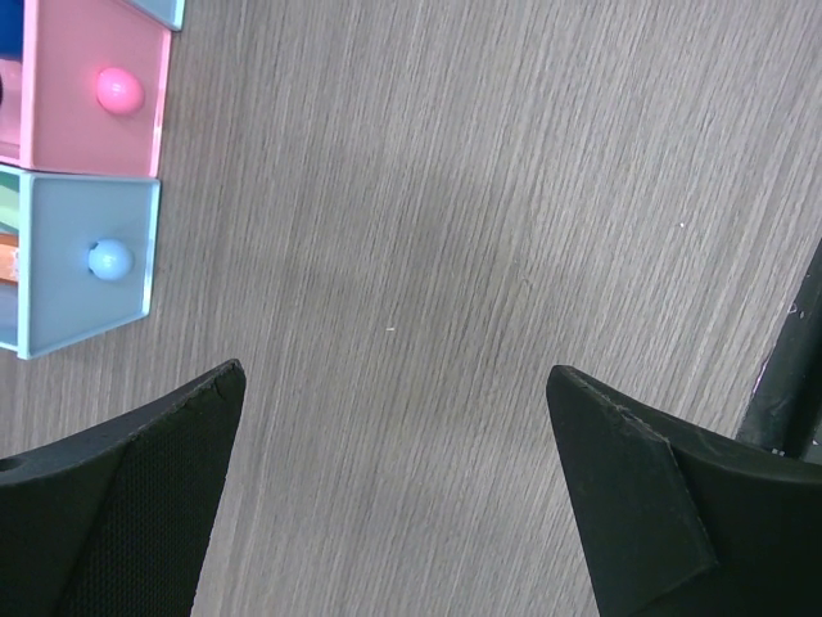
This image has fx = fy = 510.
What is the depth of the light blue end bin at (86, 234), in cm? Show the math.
Real size: about 7.3 cm
Edge pixels: (70, 344), (80, 177)
Size in the image = sqrt((80 - 70)^2 + (344 - 177)^2) = 167 px
Depth = focal length * real size / size in the image = 510 * 7.3 / 167 = 22.3 cm
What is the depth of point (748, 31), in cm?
21.0
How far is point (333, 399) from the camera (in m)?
0.265
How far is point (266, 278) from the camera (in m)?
0.259
